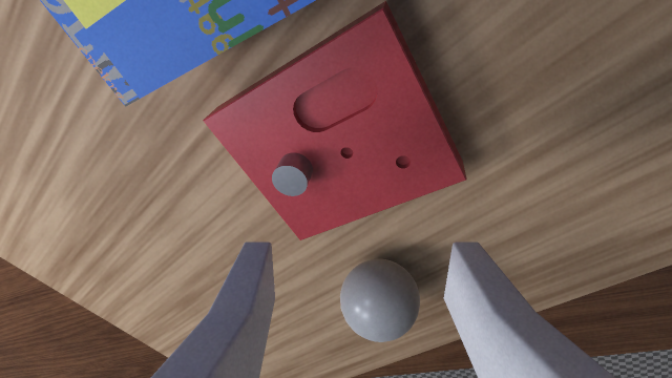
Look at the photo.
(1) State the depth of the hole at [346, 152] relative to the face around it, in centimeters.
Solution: 0.3 cm.
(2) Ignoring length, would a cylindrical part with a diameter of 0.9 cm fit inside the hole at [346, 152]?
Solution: No.
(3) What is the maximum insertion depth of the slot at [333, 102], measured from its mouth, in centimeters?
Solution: 0.4 cm.
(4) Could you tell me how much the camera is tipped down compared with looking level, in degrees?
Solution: 54°.
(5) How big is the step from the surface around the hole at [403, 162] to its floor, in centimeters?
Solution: 0.3 cm.
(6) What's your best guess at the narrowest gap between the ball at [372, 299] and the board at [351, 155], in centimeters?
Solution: 2.8 cm.
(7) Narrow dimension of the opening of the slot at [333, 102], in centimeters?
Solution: 1.8 cm.
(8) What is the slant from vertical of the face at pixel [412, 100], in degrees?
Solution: 90°.
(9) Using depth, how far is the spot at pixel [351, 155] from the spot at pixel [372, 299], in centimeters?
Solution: 7.2 cm.
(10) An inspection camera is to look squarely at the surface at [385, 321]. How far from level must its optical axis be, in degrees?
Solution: 66°.
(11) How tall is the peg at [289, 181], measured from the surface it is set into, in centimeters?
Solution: 1.1 cm.
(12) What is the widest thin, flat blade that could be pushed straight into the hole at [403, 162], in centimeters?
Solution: 0.6 cm.
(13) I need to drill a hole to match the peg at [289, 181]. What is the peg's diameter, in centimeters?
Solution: 1.6 cm.
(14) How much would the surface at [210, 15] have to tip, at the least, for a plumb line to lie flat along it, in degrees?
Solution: 90°.
